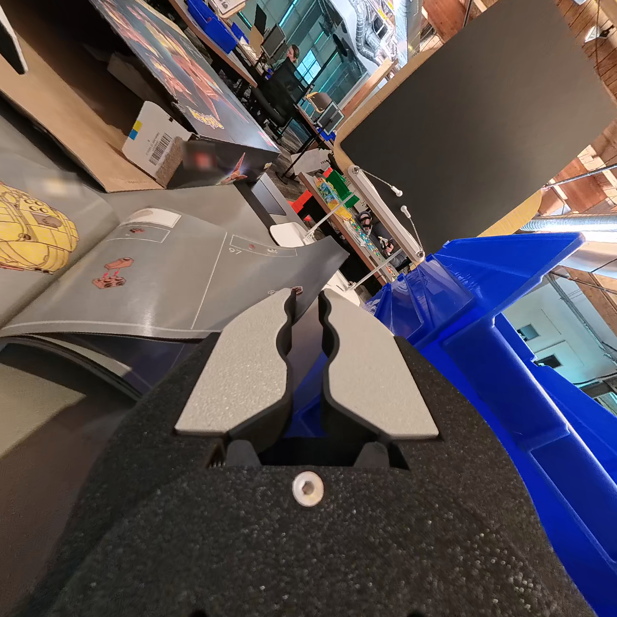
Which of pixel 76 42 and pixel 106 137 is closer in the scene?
pixel 106 137

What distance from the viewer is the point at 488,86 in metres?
0.434

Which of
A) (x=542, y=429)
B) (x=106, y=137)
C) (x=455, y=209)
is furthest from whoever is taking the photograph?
(x=455, y=209)

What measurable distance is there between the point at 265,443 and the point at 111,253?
152 mm

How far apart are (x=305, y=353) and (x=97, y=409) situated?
0.210 metres

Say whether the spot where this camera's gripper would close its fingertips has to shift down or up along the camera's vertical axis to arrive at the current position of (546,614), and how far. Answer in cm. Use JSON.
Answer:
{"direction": "down", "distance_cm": 5.3}

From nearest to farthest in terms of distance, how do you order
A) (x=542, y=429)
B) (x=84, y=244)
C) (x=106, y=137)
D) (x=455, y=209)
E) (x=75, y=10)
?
(x=542, y=429)
(x=84, y=244)
(x=106, y=137)
(x=75, y=10)
(x=455, y=209)

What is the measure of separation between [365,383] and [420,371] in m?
0.019

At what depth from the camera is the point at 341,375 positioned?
0.079 meters

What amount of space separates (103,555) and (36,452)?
0.121m

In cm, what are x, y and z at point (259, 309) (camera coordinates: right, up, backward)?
(-2.0, 0.0, -10.8)

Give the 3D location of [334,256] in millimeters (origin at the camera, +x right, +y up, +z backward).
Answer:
(16, 31, -157)

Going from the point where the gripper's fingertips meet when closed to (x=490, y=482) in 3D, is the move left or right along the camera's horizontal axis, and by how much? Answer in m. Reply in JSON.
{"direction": "right", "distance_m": 0.039}

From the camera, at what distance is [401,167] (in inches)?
18.03

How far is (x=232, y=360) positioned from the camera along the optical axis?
8.3 centimetres

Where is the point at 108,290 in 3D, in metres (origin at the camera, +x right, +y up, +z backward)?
(-0.102, 0.009, -0.132)

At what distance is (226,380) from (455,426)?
63 mm

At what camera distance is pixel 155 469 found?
56 mm

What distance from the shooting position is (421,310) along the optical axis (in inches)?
6.86

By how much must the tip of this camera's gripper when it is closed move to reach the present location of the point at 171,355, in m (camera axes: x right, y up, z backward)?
(-0.097, -0.042, -0.040)

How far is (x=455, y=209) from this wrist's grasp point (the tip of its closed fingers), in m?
0.446

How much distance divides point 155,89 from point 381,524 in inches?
19.96

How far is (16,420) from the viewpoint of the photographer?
0.118m

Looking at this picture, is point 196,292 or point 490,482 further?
point 196,292

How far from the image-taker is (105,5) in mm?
256

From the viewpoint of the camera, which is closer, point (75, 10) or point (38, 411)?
point (38, 411)

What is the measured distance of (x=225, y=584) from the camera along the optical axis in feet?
0.127
